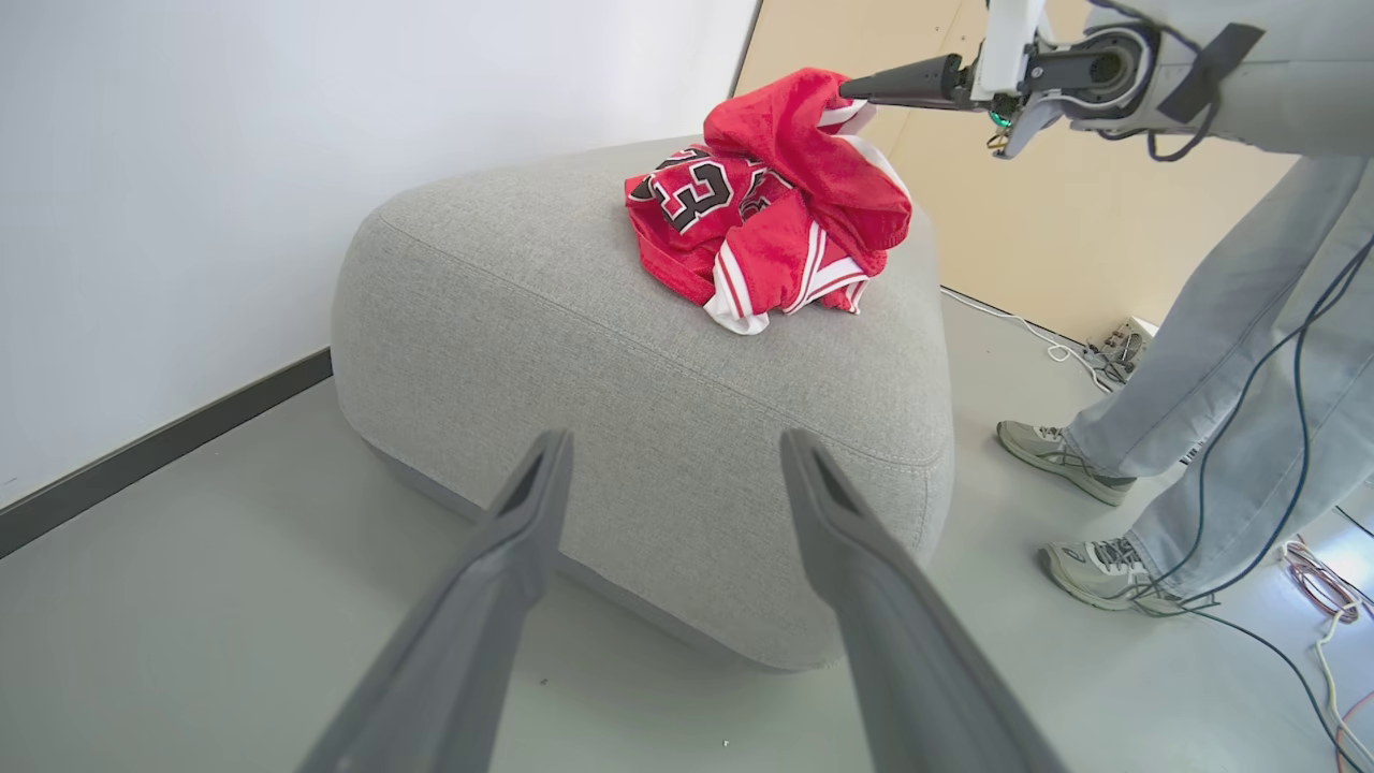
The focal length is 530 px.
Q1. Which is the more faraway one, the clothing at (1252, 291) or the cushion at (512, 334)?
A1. The clothing.

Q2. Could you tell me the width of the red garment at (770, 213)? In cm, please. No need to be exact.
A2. 19 cm.

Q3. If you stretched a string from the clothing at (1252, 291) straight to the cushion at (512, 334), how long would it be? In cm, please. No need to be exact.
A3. 98 cm.

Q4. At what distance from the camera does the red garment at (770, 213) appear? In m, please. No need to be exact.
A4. 0.37 m.

